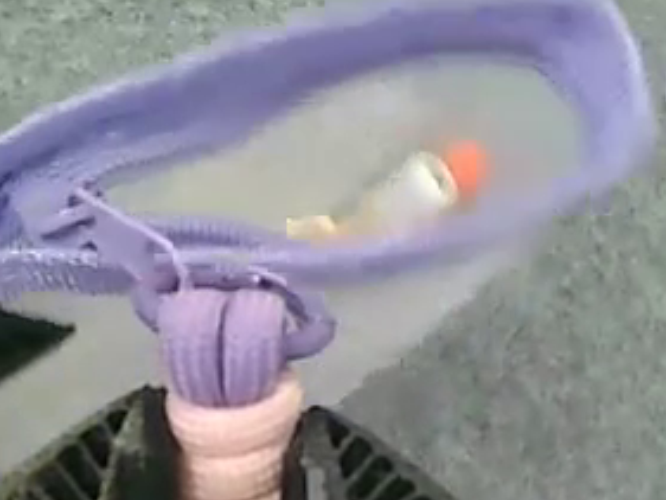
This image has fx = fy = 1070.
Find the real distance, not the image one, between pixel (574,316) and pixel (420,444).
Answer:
82 millimetres
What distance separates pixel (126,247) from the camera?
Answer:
155 millimetres
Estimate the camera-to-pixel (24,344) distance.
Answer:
170 millimetres
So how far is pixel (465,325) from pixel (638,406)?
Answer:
74 millimetres
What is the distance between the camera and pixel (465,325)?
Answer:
391 millimetres
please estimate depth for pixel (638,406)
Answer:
403 millimetres
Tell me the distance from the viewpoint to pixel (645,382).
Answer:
407 millimetres
